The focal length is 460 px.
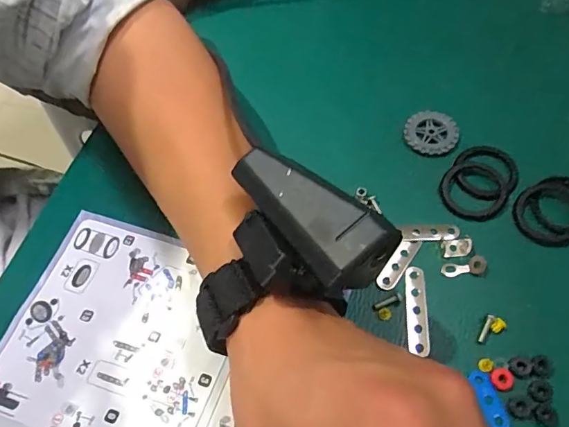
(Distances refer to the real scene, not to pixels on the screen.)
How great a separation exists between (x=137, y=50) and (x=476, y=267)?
21.6cm

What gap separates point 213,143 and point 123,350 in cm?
11.7

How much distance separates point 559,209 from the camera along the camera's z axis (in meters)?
0.262

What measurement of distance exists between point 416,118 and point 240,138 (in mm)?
125

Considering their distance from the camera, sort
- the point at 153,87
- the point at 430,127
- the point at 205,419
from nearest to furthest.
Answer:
the point at 205,419
the point at 153,87
the point at 430,127

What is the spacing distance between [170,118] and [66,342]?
13.0 centimetres

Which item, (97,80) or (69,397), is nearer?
(69,397)

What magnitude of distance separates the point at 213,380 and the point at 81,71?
0.607ft

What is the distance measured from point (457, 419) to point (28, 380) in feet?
0.687

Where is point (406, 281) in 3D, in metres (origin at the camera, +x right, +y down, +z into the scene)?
(0.066, 0.037, 0.244)

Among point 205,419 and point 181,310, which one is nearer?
point 205,419

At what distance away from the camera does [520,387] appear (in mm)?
214

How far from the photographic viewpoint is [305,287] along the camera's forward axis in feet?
0.589

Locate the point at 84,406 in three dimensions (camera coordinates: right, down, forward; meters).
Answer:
(-0.097, 0.094, 0.223)

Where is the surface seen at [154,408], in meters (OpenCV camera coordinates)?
(-0.062, 0.094, 0.219)

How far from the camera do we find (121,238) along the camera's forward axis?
0.901 feet

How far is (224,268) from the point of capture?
0.196m

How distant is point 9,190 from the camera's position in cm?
41.9

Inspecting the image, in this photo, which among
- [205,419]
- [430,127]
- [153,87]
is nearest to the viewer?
[205,419]

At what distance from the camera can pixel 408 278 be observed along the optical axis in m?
0.245

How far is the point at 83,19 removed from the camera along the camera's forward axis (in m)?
0.258

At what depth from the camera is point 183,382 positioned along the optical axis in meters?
0.226

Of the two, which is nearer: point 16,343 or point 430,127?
point 16,343
